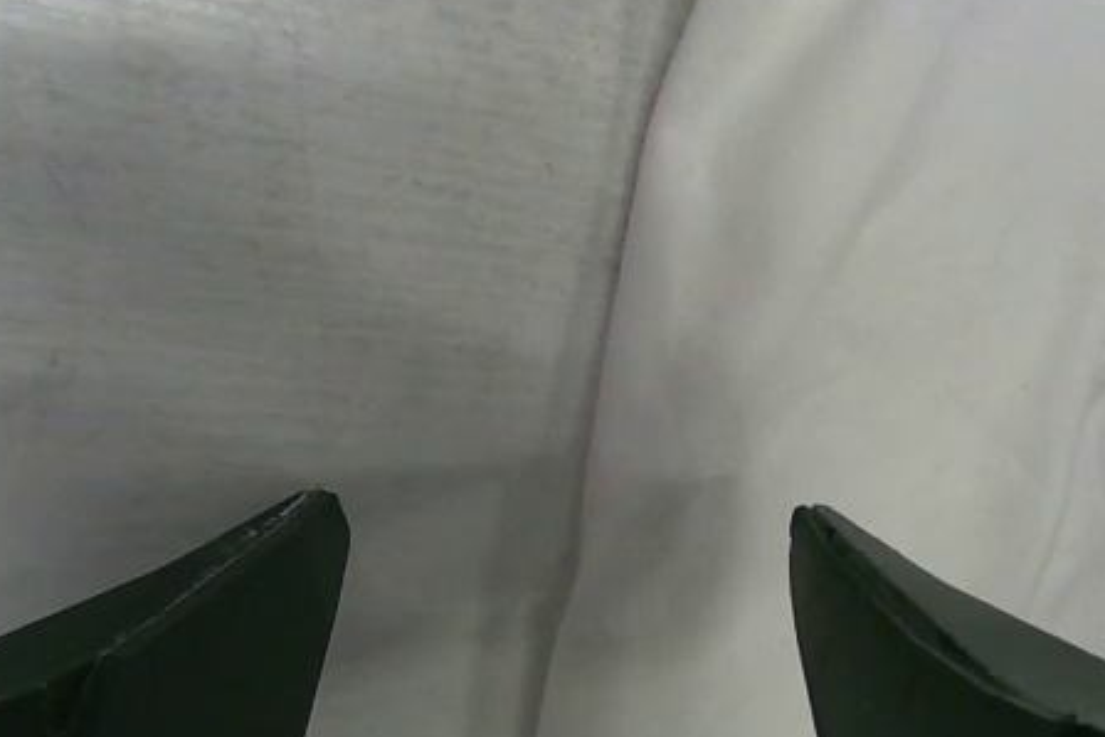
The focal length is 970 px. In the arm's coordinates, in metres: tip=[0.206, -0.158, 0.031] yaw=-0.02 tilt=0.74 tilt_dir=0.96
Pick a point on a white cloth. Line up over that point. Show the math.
White cloth: pixel (1002, 274)
Spot straight below the gripper: (520, 486)
Gap right in the picture: about 0.104 m
Gap up in the picture: about 0.030 m
Picture right, in the arm's axes = (cos(yaw), sin(yaw)) = (cos(-0.02), sin(-0.02)) = (1.000, -0.020)
Picture up, in the arm's axes = (-sin(yaw), cos(yaw)) = (0.020, 1.000)
Move = gap right * picture right + gap up * picture up = 0.104 * (1.000, -0.020) + 0.030 * (0.020, 1.000) = (0.105, 0.028) m
Target = tip + move = (0.206, -0.158) + (0.105, 0.028) = (0.311, -0.130) m
Distance to move = sqrt(0.105^2 + 0.028^2) = 0.109 m
Already lined up (within 0.02 m)? 0.109 >= 0.02, so no
